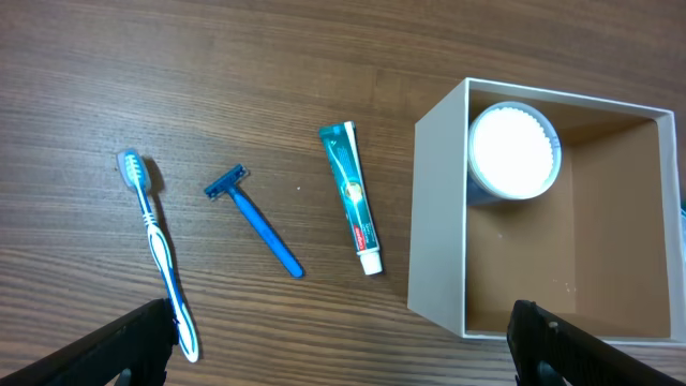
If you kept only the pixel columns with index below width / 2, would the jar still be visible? no
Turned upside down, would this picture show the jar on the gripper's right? no
